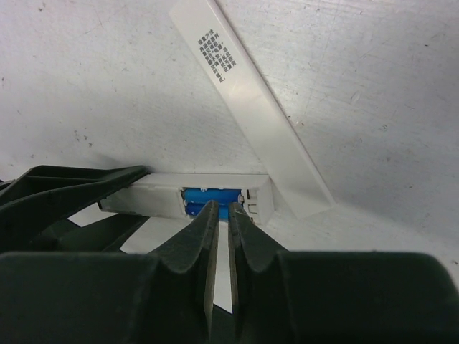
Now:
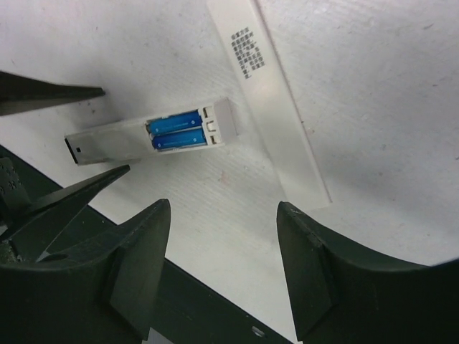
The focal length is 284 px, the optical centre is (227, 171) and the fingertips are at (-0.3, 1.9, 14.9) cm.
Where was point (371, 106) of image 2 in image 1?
[360, 84]
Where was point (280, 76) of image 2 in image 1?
[254, 72]
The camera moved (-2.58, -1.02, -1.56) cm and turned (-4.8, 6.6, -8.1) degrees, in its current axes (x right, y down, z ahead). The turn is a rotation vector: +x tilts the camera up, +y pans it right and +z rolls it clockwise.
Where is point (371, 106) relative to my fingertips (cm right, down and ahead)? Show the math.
Same point in image 1: (360, 84)
Lens distortion: small
Without the rotation = (360, 84) rotated by (4.8, -6.6, 8.1) degrees = (337, 79)
Disparity in x = 337 - 371 = -34 px
Pixels from centre = 337 - 227 = 110 px
Depth = (focal length × move right - pixels from centre × move ahead) / disparity = (284 × (-2.58) - 110 × (-1.56)) / (-34) = (-732.72 - (-171.6)) / (-34) = -561.12 / (-34) = 16.5 cm
Right of the camera = (x - centre x) × depth / focal length = (371 - 227) × 16.5 / 284 = 8.4 cm
Down from the camera = (y - centre y) × depth / focal length = (106 - 171) × 16.5 / 284 = -3.8 cm
From the fingertips = (right, down, depth) - fingertips = (8.4, -3.8, 16.5) - (-0.3, 1.9, 14.9) = (8.7, -5.7, 1.6) cm
Would the fingertips close on that exact spot? no
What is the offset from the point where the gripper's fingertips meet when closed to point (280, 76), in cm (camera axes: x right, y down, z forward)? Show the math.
Same point in image 1: (254, 72)
Lens distortion: small
Without the rotation = (254, 72) rotated by (4.8, -6.6, 8.1) degrees = (237, 48)
Disparity in x = 237 - 280 = -43 px
Pixels from centre = 237 - 227 = 10 px
Depth = (focal length × move right - pixels from centre × move ahead) / disparity = (284 × (-2.58) - 10 × (-1.56)) / (-43) = (-732.72 - (-15.6)) / (-43) = -717.12 / (-43) = 16.7 cm
Right of the camera = (x - centre x) × depth / focal length = (280 - 227) × 16.7 / 284 = 3.1 cm
Down from the camera = (y - centre y) × depth / focal length = (76 - 171) × 16.7 / 284 = -5.6 cm
From the fingertips = (right, down, depth) - fingertips = (3.1, -5.6, 16.7) - (-0.3, 1.9, 14.9) = (3.4, -7.5, 1.8) cm
Would the fingertips close on that exact spot? no
